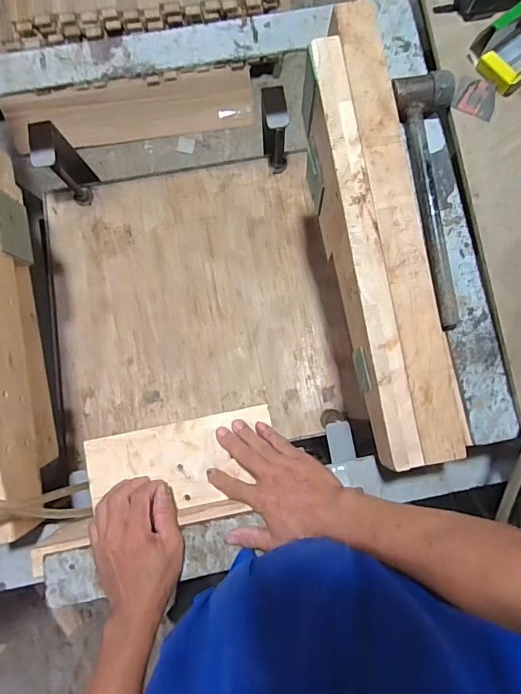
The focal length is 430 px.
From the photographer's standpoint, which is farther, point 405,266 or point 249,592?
point 405,266

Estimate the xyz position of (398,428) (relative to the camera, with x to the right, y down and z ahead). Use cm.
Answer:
(17.3, 10.0, 54.2)

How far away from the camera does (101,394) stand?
1.032 metres

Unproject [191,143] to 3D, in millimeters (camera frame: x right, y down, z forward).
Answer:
(-229, -687, 1417)

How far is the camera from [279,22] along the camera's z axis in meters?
0.713

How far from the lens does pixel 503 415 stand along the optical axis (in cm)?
54.0

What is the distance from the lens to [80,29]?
1107 mm

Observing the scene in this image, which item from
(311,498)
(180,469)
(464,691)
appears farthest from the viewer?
(180,469)

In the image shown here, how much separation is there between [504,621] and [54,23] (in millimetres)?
1493

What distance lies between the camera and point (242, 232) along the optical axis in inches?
42.38

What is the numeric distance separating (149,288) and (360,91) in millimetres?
695

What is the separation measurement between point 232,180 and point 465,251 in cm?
70.7

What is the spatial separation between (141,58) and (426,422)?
736mm

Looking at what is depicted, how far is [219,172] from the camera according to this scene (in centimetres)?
109.8

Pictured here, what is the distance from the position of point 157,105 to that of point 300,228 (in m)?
0.724

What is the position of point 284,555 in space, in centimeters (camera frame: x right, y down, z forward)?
(2.5, 21.2, 46.4)

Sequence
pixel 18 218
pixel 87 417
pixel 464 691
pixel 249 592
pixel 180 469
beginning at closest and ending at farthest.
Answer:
pixel 464 691
pixel 249 592
pixel 180 469
pixel 18 218
pixel 87 417

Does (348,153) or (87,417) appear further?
(87,417)

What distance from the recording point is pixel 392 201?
53.1 centimetres

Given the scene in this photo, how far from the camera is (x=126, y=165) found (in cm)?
142.9

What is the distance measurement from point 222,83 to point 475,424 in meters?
1.313

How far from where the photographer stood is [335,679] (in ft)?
0.916

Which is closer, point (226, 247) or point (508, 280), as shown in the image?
point (508, 280)
